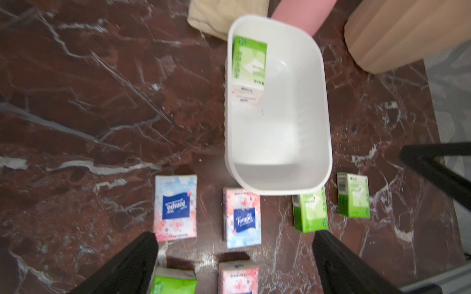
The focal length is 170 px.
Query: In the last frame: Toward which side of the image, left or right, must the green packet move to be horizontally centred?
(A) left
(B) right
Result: A
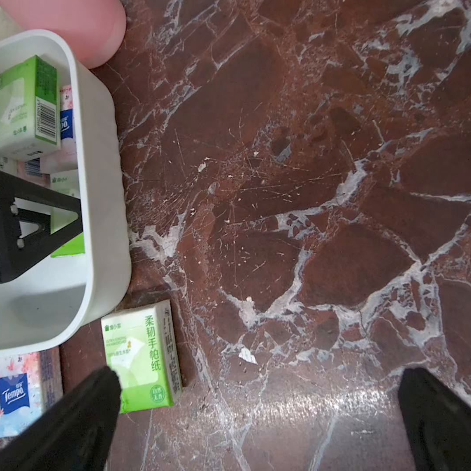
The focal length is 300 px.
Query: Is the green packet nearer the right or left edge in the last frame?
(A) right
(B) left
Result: B
